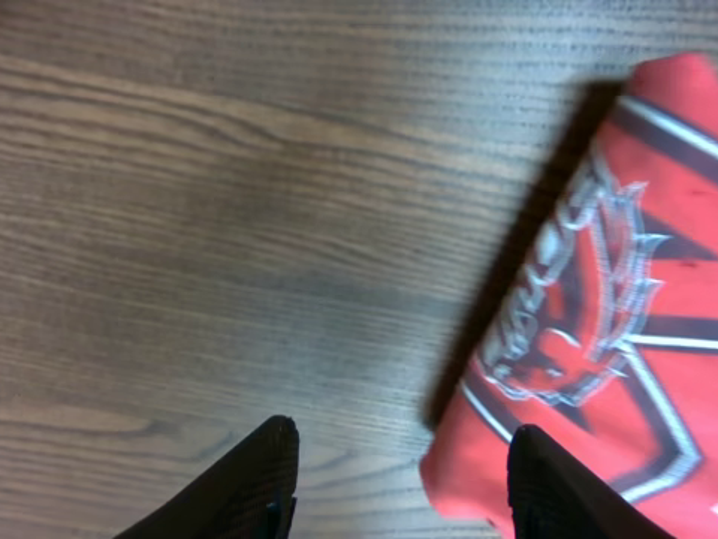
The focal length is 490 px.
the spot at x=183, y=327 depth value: 0.238 metres
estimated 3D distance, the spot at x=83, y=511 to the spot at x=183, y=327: 0.134 metres
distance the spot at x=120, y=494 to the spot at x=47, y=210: 0.156 metres
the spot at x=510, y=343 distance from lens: 0.188 metres
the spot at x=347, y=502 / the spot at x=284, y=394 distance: 0.073 metres
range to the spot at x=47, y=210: 0.225 metres
